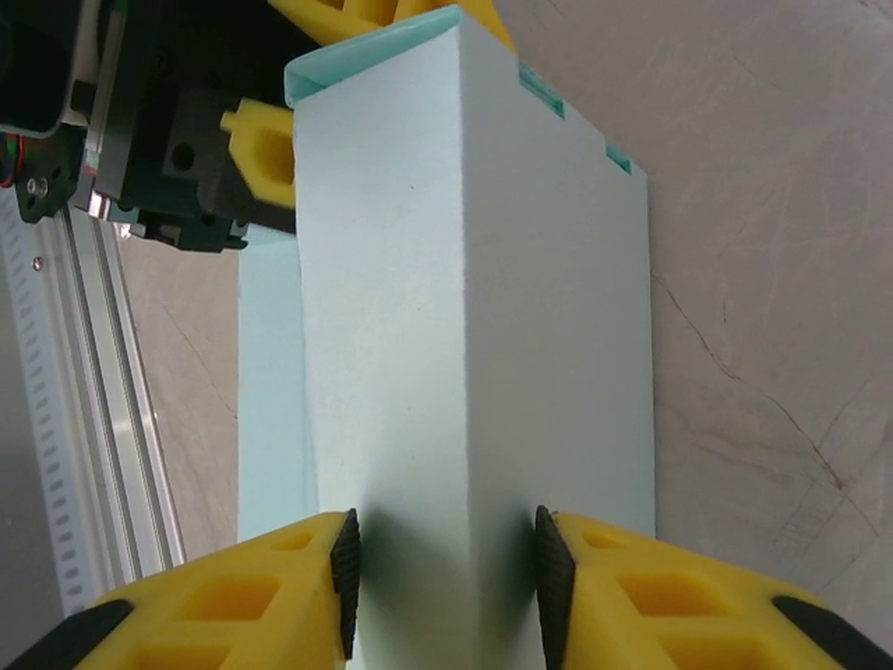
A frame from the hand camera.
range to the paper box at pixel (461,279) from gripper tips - 1.8 inches.
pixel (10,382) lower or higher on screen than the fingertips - Higher.
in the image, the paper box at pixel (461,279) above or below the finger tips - Above.
